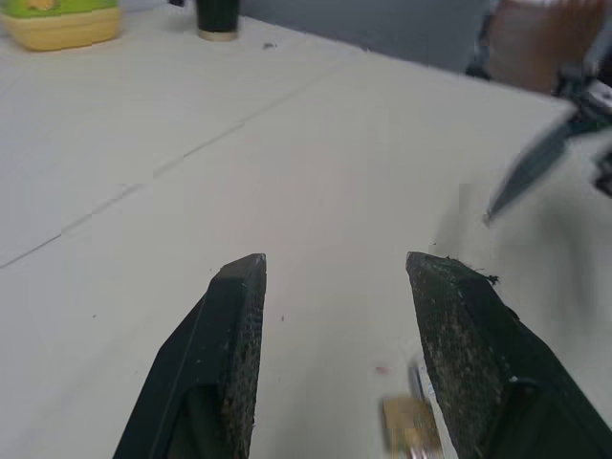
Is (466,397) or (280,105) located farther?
(280,105)

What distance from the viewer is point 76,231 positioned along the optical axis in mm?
258

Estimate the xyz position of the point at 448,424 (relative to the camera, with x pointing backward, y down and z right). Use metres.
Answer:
(-0.077, 0.039, 0.030)

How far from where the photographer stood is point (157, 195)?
11.73 inches

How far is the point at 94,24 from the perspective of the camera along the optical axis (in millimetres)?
543

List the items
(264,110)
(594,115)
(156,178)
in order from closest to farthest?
(594,115)
(156,178)
(264,110)

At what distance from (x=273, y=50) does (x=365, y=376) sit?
58.8 centimetres

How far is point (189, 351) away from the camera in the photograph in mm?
64

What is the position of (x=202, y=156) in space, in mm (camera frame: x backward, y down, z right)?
(-347, -73, -93)

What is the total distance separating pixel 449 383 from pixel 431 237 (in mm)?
225

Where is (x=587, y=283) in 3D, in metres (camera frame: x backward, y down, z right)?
(-0.270, 0.034, 0.204)

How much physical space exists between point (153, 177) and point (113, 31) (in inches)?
15.87

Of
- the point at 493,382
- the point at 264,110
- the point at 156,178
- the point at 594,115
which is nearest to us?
the point at 493,382

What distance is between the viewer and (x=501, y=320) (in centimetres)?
6.6

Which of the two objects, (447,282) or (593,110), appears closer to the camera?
(447,282)

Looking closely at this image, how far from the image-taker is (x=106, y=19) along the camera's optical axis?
0.554 m

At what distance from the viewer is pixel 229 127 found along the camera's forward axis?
393mm

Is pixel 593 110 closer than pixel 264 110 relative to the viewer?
Yes

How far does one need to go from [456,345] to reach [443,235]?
0.233 m

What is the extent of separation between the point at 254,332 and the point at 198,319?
1.4 centimetres

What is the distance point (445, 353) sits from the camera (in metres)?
0.078

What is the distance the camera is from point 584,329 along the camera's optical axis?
240mm

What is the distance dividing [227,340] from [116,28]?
0.670 meters
